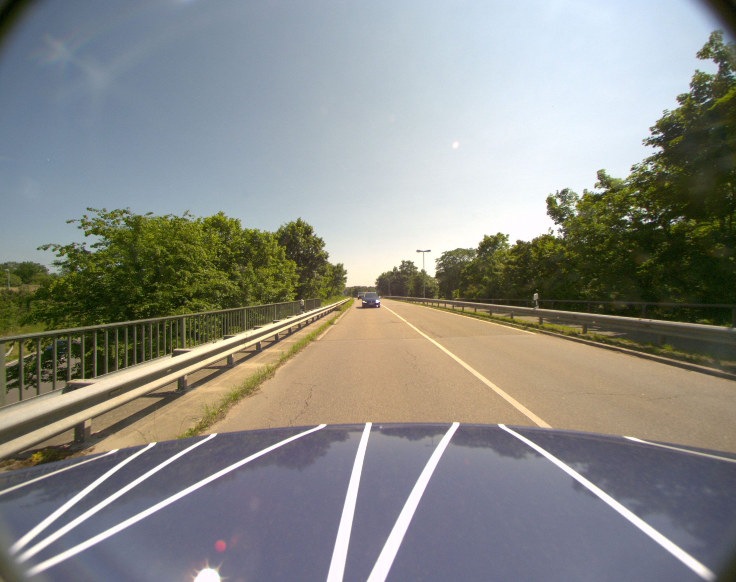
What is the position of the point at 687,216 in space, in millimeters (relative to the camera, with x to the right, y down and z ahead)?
(11049, -2671, 8995)

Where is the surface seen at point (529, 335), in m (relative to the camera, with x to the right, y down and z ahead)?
(5.74, 1.49, 9.29)

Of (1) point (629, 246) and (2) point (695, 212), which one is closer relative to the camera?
(2) point (695, 212)

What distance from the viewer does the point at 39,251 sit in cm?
959

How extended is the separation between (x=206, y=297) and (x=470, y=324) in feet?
43.1

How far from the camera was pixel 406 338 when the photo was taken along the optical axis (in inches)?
386

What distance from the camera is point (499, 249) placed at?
3126 cm

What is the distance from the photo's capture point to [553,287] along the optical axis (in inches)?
621

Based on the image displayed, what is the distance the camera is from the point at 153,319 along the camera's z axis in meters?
10.8

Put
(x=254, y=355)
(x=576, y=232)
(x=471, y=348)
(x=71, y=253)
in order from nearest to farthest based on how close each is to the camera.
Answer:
(x=254, y=355)
(x=471, y=348)
(x=71, y=253)
(x=576, y=232)

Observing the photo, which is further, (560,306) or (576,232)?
(560,306)

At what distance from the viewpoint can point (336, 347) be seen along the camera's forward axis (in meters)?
7.90

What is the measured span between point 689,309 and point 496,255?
1864cm

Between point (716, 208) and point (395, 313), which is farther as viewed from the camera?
point (395, 313)

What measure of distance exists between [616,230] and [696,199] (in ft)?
12.8

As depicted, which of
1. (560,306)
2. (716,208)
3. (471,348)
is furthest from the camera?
(560,306)

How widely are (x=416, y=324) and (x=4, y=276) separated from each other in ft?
192

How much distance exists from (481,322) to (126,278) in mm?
15196

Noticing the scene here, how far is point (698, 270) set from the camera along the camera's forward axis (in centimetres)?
889

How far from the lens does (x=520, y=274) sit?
20.8 meters

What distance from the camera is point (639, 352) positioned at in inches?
260

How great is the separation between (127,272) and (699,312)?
20.9 m

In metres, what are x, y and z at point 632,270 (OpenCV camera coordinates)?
(10.97, -0.98, 10.78)
